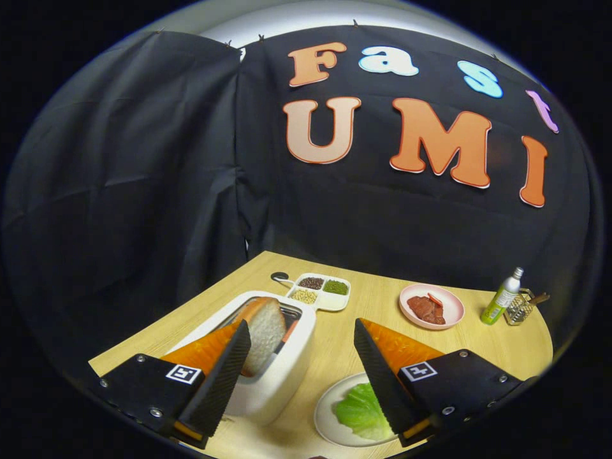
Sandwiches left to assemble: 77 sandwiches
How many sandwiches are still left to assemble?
77 sandwiches
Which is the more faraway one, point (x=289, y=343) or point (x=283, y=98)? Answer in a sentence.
Of point (x=289, y=343) and point (x=283, y=98), the more remote from the camera is point (x=283, y=98).
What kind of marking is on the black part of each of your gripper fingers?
a square black-and-white marker
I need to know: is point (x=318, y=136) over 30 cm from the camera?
yes
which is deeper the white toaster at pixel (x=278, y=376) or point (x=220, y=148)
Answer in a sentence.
Between the white toaster at pixel (x=278, y=376) and point (x=220, y=148), the greater distance from the camera belongs to point (x=220, y=148).
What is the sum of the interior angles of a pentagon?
540 degrees
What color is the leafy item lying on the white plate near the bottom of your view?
Green
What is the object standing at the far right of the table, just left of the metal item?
a green and white bottle
